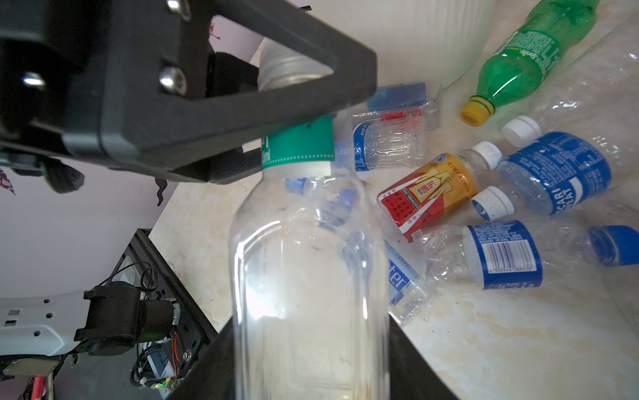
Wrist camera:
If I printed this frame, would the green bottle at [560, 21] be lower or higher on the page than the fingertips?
The green bottle at [560, 21] is higher in the frame.
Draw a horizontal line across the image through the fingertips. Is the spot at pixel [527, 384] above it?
No.
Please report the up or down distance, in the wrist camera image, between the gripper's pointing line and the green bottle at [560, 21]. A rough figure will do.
In the tool frame, the up-or-down offset from the tool line to the green bottle is 0.13 m up.
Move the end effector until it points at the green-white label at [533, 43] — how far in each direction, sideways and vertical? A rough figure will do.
Lining up the fingers on the green-white label at [533, 43] means moving them 0.25 m to the right and 0.11 m up.
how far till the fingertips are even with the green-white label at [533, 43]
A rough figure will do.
Only counting the approach direction, the green-white label at [533, 43] is forward of the fingertip plane by 0.22 m.
